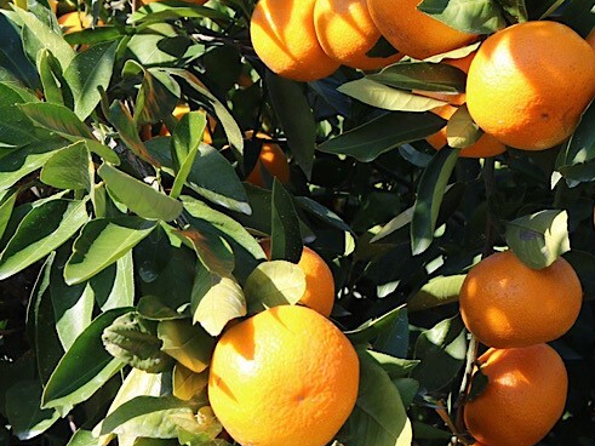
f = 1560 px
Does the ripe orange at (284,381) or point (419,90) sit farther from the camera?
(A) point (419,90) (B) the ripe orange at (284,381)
(A) point (419,90)
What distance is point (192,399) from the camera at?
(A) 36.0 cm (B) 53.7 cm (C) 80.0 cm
(C) 80.0 cm
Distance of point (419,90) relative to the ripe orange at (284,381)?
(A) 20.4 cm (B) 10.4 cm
(A) 20.4 cm
